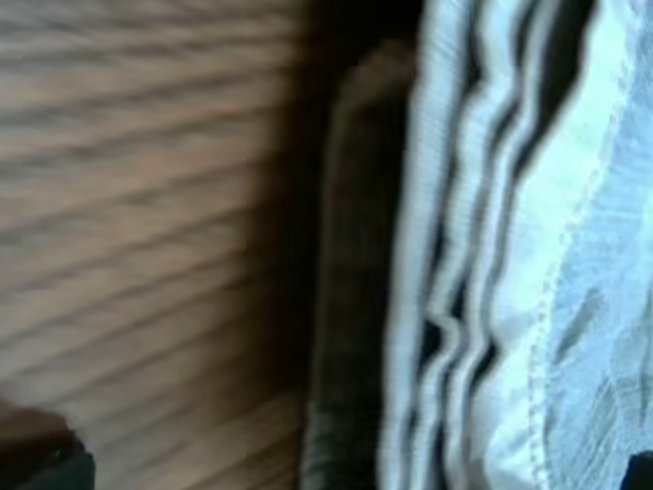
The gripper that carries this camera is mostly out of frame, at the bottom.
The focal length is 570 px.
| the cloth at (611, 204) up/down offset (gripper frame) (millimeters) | up: 21 |
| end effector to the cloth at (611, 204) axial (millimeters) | 75 |
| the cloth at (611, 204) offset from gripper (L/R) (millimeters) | right: 69 |
